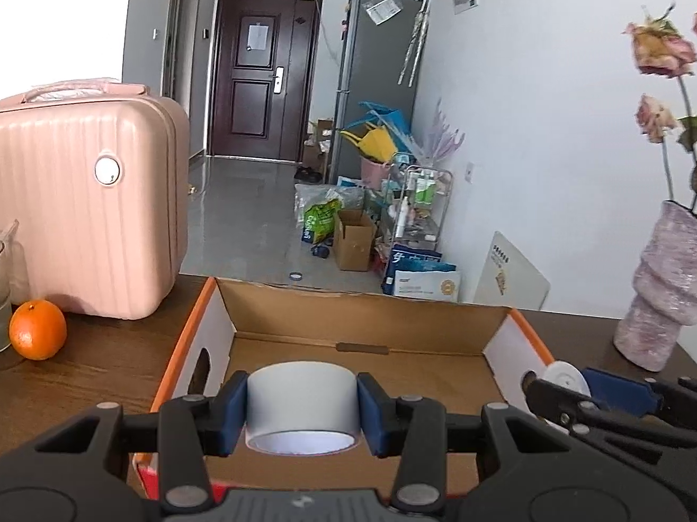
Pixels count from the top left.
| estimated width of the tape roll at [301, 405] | 4 cm |
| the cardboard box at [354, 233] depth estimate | 218 cm |
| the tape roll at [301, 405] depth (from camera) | 12 cm |
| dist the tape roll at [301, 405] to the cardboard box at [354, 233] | 210 cm |
